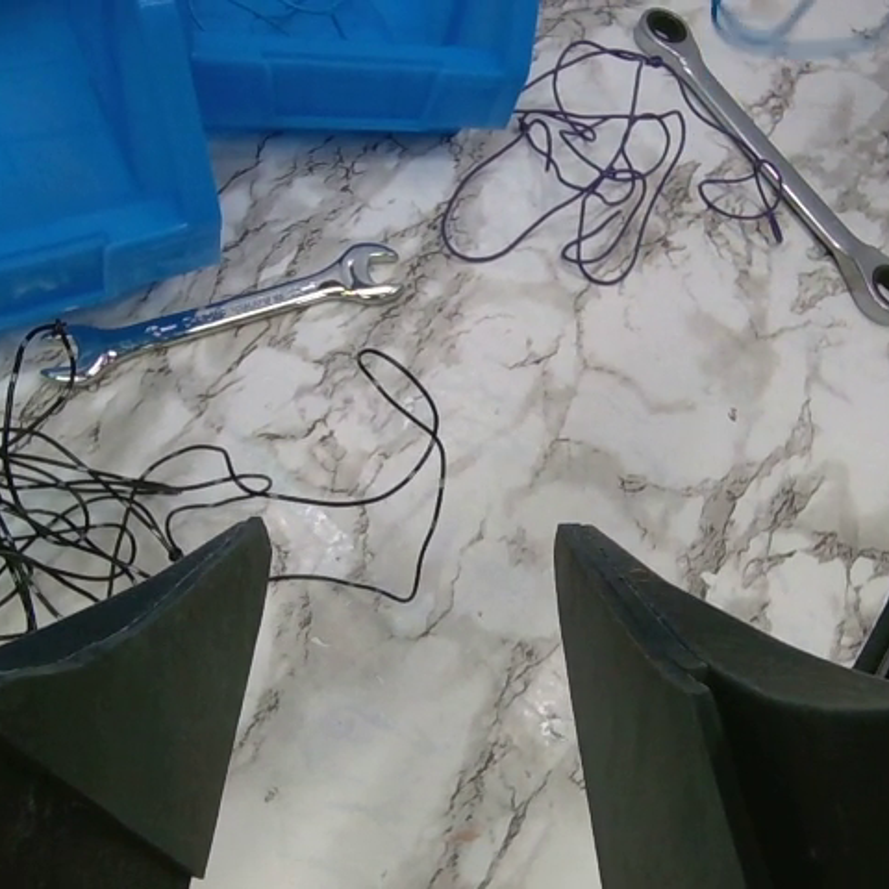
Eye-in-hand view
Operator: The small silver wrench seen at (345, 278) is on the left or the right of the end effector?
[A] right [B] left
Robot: [B] left
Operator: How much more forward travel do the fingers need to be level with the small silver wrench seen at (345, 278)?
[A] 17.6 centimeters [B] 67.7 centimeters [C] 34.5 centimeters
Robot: [A] 17.6 centimeters
